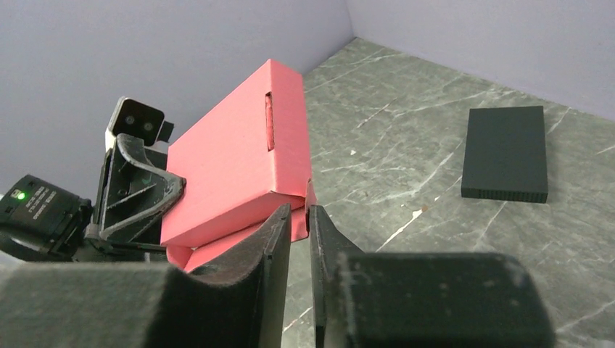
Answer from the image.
Which direction, right or left, gets the paper box at 240,156 over to the black box at 505,162? Answer: Right
Is the black box at 505,162 supposed to come closer to the camera or go farther from the camera to get to the paper box at 240,156? Answer: Closer
